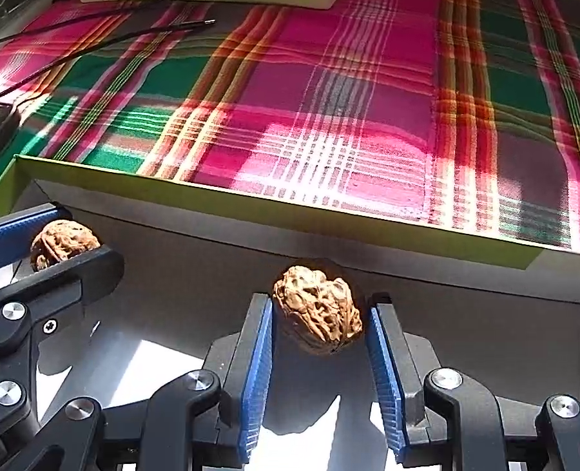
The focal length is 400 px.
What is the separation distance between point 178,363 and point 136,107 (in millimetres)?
141

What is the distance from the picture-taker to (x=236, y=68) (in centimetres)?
20.5

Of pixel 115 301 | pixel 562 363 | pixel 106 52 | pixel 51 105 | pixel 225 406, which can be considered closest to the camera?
pixel 225 406

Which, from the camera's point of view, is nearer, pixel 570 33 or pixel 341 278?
pixel 341 278

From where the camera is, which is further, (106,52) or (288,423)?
(106,52)

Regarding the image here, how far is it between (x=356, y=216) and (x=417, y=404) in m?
0.056

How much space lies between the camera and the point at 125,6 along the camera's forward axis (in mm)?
275

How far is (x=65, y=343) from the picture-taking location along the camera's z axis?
134 mm

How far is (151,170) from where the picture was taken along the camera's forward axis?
0.570 ft

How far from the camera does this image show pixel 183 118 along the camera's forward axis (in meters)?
0.187

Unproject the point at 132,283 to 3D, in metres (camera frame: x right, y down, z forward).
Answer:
(-0.061, 0.019, 0.144)

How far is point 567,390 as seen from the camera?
107 mm

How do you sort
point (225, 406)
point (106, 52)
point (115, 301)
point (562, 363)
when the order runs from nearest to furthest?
point (225, 406), point (562, 363), point (115, 301), point (106, 52)

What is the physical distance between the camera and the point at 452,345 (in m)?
0.122

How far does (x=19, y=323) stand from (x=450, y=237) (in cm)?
12.2

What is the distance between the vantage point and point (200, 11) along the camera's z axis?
250 mm

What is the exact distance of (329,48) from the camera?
0.211 m

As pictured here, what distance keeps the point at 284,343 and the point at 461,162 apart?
109 mm

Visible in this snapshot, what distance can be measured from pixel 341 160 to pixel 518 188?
0.264ft

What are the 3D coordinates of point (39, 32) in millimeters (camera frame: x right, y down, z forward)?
(-238, -181, 278)

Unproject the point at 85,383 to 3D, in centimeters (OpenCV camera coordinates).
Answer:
(-7.6, 5.6, 12.6)

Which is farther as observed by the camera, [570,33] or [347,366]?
[570,33]

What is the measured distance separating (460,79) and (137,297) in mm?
194
